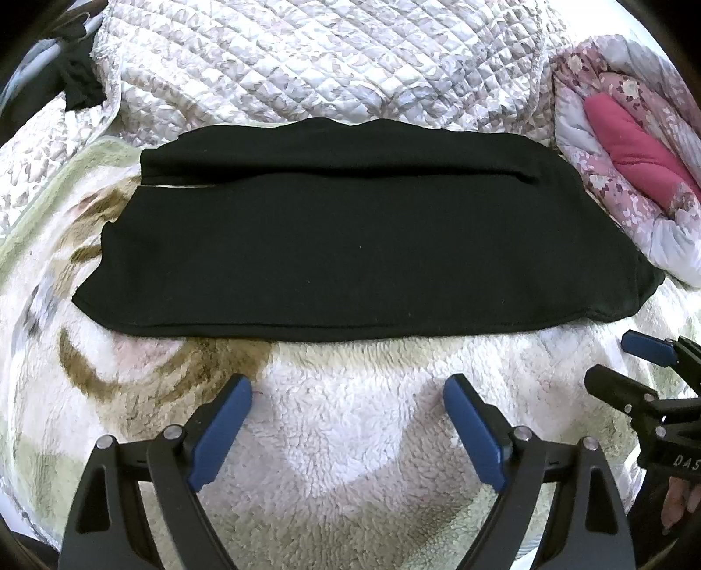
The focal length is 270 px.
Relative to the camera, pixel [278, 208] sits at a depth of 0.186 metres.
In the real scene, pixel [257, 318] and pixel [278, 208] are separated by 0.096 metres, point to point.
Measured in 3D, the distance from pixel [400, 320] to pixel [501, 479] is 0.088 metres.
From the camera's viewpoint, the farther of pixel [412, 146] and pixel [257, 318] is pixel [412, 146].
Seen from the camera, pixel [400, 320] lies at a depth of 0.129 metres.
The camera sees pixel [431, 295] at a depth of 0.140 metres.
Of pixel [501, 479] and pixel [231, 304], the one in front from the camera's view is pixel [501, 479].
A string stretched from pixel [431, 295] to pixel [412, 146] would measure 0.185 metres.
